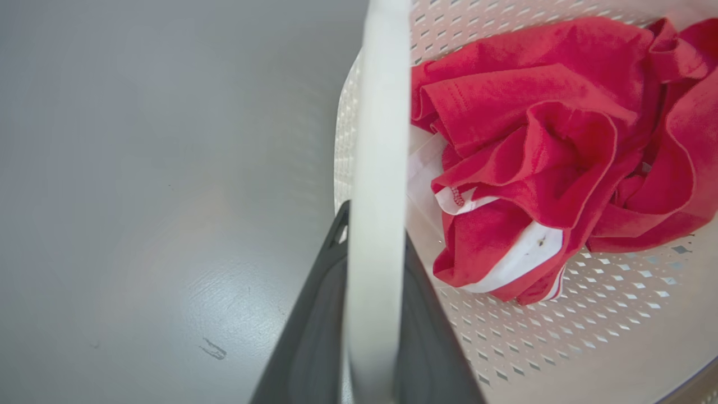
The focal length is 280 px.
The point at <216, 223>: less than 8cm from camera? no
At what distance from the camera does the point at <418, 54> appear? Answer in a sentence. In camera coordinates, the point at <418, 54> has a depth of 16.2cm.
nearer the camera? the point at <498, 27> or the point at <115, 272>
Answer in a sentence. Weighing the point at <498, 27> against the point at <115, 272> for camera distance, the nearer is the point at <498, 27>.
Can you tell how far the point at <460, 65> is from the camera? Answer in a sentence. Looking through the camera, the point at <460, 65> is about 16.0cm away.
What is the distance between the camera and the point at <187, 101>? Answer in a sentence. The depth of the point at <187, 101> is 18.3cm.
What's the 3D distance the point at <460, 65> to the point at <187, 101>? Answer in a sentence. The estimated distance from the point at <187, 101> to the point at <460, 65> is 17.8cm.
